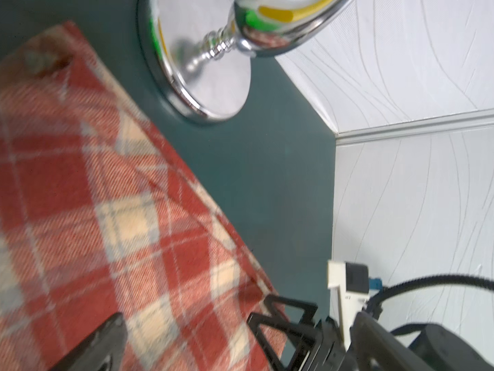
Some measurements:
**if the hand moves 5 cm straight ahead, does it still fall short of the cloth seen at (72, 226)**
yes

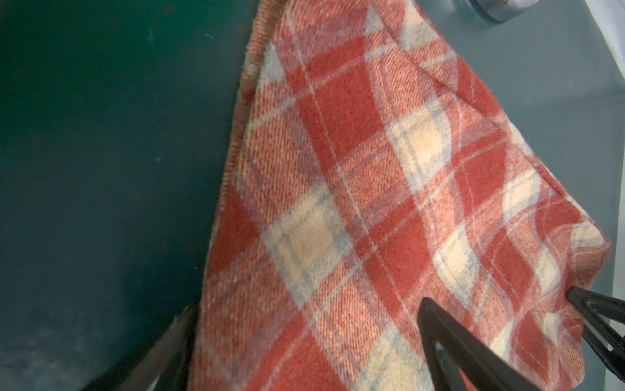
**if the hand moves 4 cm straight ahead, does it still fall short of the cloth seen at (391, 198)**
yes

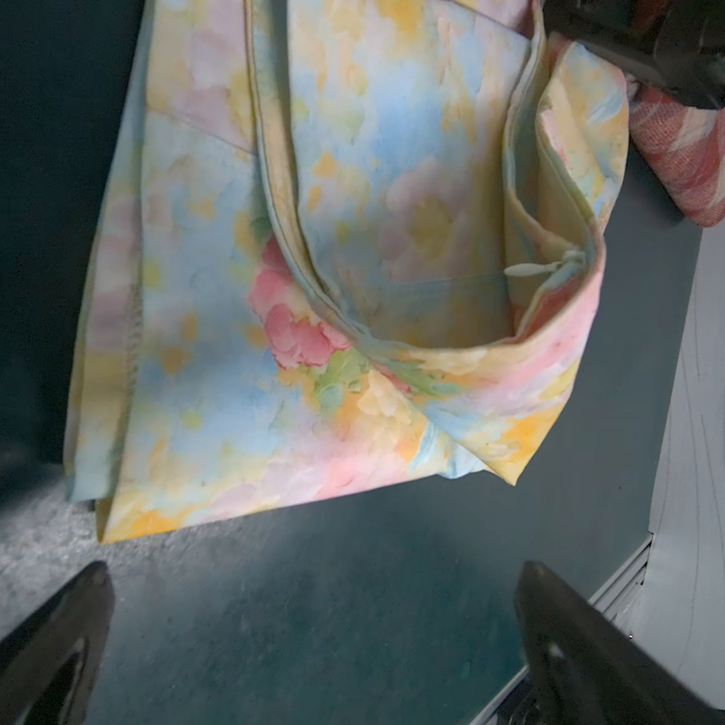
**if the hand moves 5.8 cm straight ahead, does it still fall short of the floral cloth seen at (349, 256)**
yes

